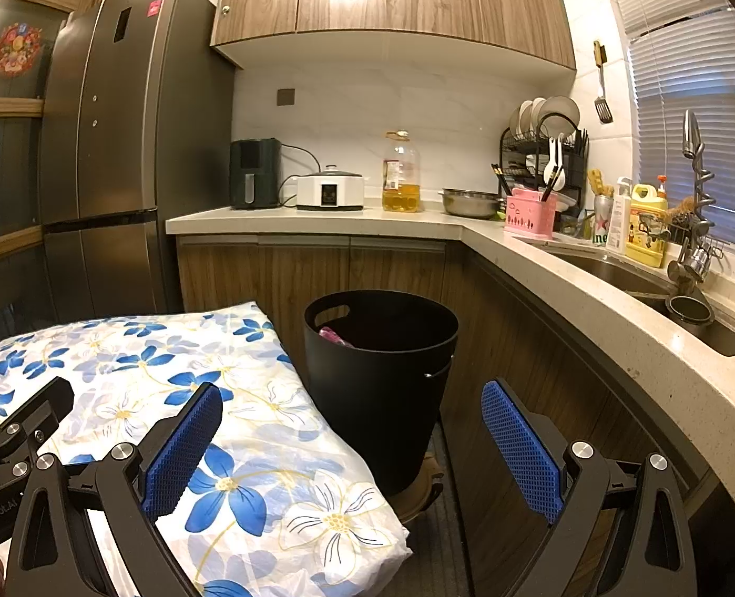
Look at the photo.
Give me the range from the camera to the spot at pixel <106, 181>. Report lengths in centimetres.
About 74.5 centimetres.
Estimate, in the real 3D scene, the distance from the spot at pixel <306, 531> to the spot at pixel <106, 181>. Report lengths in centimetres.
About 113.4 centimetres.
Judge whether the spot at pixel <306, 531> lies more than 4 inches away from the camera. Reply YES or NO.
YES.
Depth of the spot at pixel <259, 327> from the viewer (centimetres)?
About 59.5 centimetres.
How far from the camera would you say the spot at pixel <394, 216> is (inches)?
About 40.3 inches.
